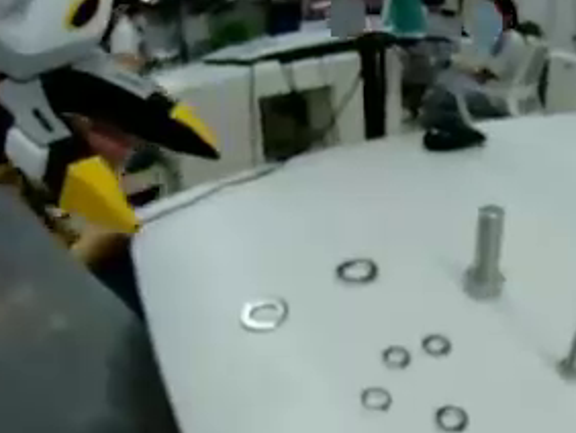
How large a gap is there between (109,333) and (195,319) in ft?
0.23

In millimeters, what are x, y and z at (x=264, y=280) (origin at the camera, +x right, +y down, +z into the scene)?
(-20, 53, 359)

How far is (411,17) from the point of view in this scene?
1.91 metres

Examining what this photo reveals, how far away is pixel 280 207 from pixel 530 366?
32.7 cm

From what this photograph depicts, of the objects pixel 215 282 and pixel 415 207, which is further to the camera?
pixel 415 207

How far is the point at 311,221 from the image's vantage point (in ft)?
1.47

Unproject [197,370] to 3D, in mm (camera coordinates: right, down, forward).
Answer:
(-64, 99, 275)

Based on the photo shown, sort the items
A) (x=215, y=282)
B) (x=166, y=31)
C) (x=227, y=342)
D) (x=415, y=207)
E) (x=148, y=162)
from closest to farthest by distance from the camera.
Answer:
(x=227, y=342) < (x=215, y=282) < (x=415, y=207) < (x=148, y=162) < (x=166, y=31)

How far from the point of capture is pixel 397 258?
0.36 metres

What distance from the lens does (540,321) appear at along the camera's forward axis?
10.17 inches

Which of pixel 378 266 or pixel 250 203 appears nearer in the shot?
pixel 378 266

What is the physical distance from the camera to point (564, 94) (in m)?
2.77

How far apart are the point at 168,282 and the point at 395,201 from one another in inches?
9.92

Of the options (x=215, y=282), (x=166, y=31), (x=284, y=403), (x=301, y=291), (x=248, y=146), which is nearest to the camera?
(x=284, y=403)

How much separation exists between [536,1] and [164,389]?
4744 mm

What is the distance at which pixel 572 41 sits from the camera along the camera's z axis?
3594 mm

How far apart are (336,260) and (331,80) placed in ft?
6.90

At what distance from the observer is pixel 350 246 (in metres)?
0.39

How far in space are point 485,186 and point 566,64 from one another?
307.7cm

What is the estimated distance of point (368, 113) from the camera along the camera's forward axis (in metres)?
0.95

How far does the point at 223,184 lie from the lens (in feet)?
1.91

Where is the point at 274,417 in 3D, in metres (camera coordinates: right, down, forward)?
(-0.011, 0.112, 0.227)

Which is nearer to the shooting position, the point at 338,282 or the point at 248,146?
the point at 338,282
